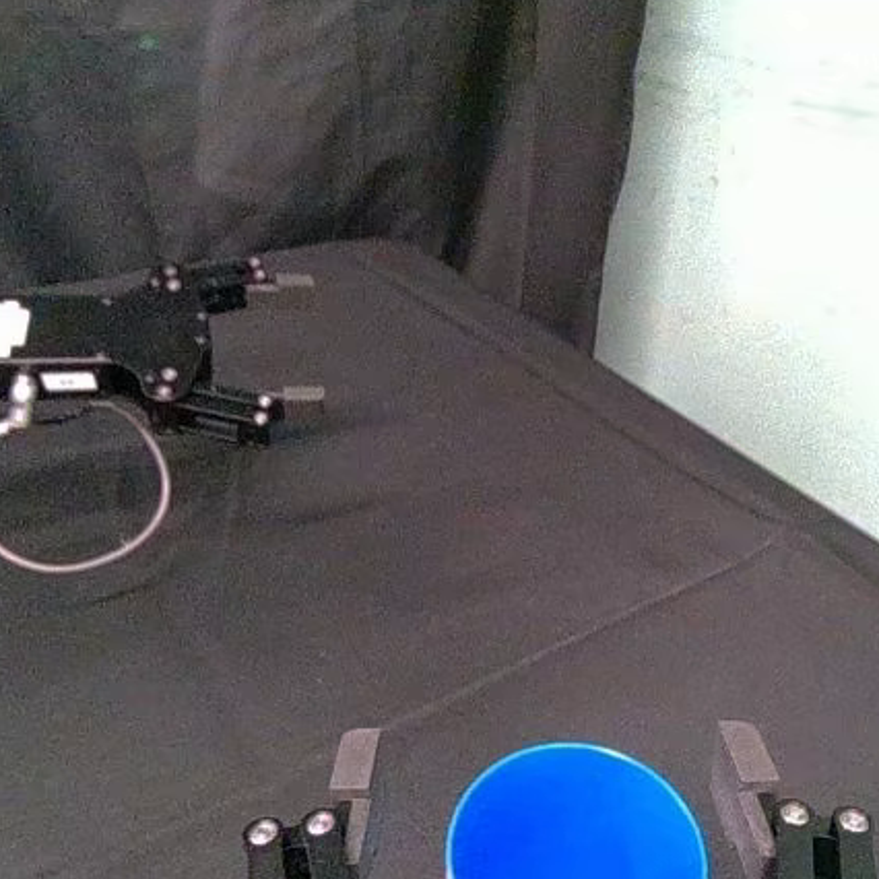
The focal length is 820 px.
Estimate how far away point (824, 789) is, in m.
0.319
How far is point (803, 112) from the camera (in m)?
0.708
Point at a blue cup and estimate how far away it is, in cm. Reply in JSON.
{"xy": [568, 830], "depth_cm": 24.0}
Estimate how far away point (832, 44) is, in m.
0.667
